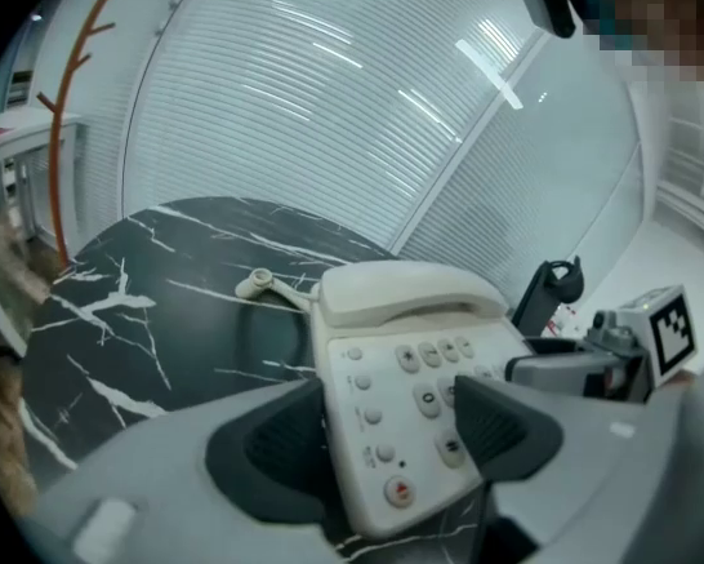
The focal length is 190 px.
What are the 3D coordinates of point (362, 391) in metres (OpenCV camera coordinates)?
(0.005, 0.057, 0.092)

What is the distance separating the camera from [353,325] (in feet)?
0.354

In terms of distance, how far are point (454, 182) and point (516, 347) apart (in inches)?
26.51

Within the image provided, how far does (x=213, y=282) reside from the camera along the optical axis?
25.4 centimetres

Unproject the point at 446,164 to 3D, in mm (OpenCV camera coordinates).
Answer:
(318, -414, 569)

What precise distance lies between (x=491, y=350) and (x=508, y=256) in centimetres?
100.5

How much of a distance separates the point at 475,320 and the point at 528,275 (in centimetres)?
126.5

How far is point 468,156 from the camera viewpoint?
21.84 inches

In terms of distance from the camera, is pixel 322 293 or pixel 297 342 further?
pixel 297 342

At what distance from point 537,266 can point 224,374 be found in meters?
1.489

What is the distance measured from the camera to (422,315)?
0.115 metres

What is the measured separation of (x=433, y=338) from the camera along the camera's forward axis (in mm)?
109

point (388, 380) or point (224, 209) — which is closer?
point (388, 380)

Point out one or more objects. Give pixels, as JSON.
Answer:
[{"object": "thin coat stand", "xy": [57, 129]}]

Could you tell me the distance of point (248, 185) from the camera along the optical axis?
1.881 ft

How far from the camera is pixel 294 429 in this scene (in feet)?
0.206

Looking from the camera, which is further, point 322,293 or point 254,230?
point 254,230

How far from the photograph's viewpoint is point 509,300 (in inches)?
39.85
